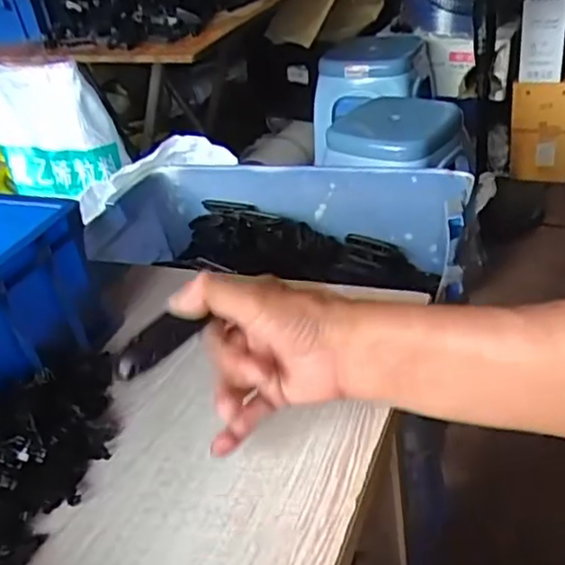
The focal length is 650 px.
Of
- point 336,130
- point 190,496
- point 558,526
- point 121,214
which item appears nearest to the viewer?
point 190,496

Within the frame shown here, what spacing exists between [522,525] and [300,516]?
0.494 meters

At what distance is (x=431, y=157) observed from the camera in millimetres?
1566

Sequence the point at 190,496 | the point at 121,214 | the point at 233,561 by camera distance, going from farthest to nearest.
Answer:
the point at 121,214, the point at 190,496, the point at 233,561

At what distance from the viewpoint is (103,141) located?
151.4 cm

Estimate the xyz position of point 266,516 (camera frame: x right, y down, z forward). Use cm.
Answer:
(-1.0, 14.7, 40.8)

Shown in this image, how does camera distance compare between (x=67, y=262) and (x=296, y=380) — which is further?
(x=67, y=262)

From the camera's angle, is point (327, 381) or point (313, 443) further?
point (313, 443)

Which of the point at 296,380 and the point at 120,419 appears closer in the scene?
the point at 296,380

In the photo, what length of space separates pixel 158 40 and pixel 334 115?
2.311 ft

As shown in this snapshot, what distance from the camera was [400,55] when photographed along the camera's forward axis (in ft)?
6.139

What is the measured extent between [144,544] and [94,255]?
640 millimetres

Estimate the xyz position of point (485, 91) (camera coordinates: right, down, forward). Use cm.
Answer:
(65.7, -61.9, 210.0)

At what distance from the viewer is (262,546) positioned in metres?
0.392

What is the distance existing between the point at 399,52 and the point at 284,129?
0.640 meters

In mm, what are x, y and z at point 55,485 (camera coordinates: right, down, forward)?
(-152, 136, 444)

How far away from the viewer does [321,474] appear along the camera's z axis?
42.8cm

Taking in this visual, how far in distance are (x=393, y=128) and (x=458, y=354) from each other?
4.163 ft

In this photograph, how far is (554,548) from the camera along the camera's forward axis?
764mm

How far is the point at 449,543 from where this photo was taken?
2.540 ft

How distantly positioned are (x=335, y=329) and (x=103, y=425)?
207 mm

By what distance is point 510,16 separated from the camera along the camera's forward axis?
2.114 m

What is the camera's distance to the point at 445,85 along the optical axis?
2131 millimetres
